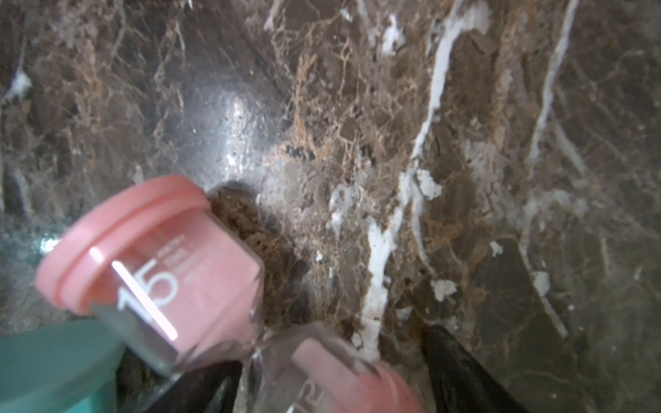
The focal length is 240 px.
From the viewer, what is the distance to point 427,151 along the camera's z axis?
0.09m

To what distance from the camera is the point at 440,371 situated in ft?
0.27

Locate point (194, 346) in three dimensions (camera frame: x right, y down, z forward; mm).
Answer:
(-39, 38, 70)

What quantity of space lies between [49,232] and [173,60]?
82 mm

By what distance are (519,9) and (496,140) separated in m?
0.04

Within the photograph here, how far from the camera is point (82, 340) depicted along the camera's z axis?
0.09 meters

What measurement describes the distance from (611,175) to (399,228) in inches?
3.32

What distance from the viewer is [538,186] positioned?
0.302 feet

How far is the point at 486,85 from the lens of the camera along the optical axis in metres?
0.09

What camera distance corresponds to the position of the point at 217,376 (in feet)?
0.25

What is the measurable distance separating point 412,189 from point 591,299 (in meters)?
0.08

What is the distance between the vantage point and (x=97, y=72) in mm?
92

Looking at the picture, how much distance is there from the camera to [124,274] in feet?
0.21

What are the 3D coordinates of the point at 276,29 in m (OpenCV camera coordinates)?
(-0.020, -0.062, 0.090)
